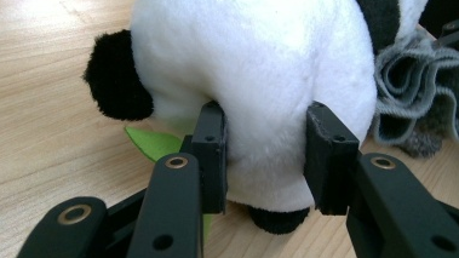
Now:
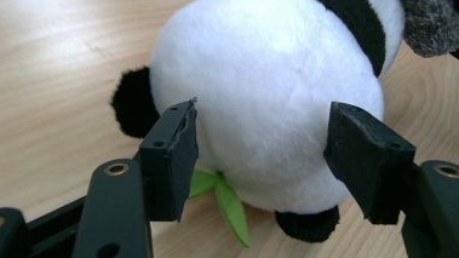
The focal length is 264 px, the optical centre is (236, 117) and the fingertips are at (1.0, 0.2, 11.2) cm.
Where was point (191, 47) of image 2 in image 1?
[186, 24]
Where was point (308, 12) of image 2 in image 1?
out of view
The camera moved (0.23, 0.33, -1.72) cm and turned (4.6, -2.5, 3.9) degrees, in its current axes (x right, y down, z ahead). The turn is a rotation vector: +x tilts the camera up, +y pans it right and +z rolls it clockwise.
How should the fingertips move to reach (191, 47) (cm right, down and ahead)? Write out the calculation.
Same point in image 1: (186, 24)
Lens distortion: small
Without the rotation = (186, 24) rotated by (-4.6, 2.5, -3.9) degrees = (194, 51)
Parallax in y = 51 - 47 = 4 px, too small to triangulate
Estimated depth ≈ 13.3 cm
Right of the camera = (x - centre x) × depth / focal length = (191 - 236) × 13.3 / 264 = -2.3 cm
Down from the camera = (y - centre y) × depth / focal length = (47 - 117) × 13.3 / 264 = -3.5 cm
Offset = (right, down, depth) - fingertips = (-2.3, -3.5, 13.3) - (1.0, 0.2, 11.2) = (-3.3, -3.7, 2.1) cm
If I closed now, would that point be between the fingertips? no
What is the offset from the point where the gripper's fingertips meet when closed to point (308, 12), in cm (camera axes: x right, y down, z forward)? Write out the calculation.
Same point in image 1: out of view, so can't triangulate
Estimated depth ≈ 13.3 cm
Right of the camera = (x - centre x) × depth / focal length = (308 - 236) × 13.3 / 264 = 3.6 cm
Down from the camera = (y - centre y) × depth / focal length = (12 - 117) × 13.3 / 264 = -5.3 cm
Offset = (right, down, depth) - fingertips = (3.6, -5.3, 13.3) - (1.0, 0.2, 11.2) = (2.6, -5.5, 2.1) cm
If I closed now, would that point be between the fingertips? no
